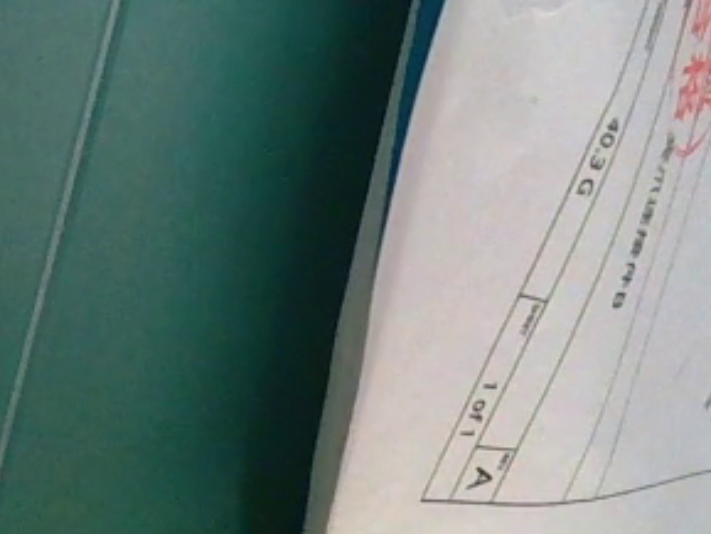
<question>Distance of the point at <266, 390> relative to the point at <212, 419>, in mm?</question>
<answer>7 millimeters.</answer>
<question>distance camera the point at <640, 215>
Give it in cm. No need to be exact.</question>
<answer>11 centimeters.</answer>
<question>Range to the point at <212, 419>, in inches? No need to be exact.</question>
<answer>3 inches.</answer>
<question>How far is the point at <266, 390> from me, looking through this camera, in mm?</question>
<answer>93 millimeters.</answer>
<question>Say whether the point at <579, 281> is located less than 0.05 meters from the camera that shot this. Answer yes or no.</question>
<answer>No.</answer>
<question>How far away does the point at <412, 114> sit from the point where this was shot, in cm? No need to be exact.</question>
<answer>8 centimeters.</answer>
